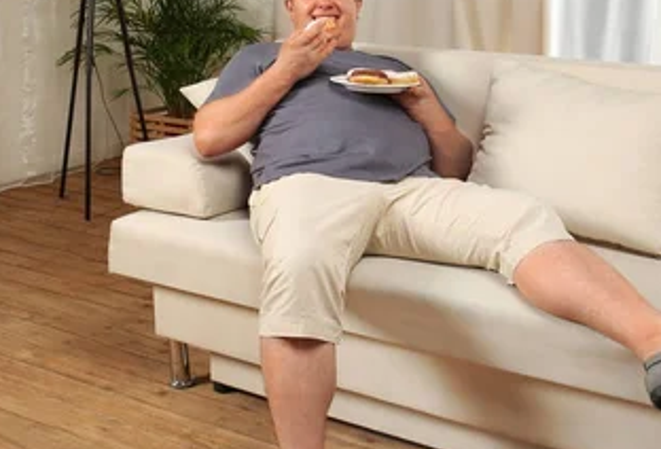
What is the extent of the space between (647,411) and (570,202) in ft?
1.89

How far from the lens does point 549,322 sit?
2.39 m

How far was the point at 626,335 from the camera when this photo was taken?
225cm

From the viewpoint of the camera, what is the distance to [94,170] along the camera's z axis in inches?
219

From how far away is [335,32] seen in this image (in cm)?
296

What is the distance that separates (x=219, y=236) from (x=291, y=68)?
1.31 feet

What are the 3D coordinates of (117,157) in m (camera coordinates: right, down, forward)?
(-0.95, -0.30, 5.82)

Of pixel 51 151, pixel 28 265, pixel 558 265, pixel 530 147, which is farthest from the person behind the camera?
pixel 51 151

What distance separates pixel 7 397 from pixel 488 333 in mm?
1243

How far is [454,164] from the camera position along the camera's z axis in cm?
300

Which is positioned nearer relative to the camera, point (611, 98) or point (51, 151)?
point (611, 98)

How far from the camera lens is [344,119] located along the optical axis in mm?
2853

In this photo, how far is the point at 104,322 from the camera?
3606mm

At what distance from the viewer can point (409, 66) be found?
3270 millimetres

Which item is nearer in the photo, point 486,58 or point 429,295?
point 429,295

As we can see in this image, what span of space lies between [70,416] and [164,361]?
403mm

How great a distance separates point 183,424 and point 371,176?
0.70m

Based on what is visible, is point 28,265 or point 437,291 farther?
point 28,265

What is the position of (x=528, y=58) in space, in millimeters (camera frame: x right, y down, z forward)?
(487, -410, 3265)

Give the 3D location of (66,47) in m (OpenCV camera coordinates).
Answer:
(-1.10, -0.74, 5.40)

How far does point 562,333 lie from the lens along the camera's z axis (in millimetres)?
2370

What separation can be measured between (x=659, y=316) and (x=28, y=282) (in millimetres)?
2289

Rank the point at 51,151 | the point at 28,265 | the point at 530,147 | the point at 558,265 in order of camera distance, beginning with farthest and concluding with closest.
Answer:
the point at 51,151, the point at 28,265, the point at 530,147, the point at 558,265
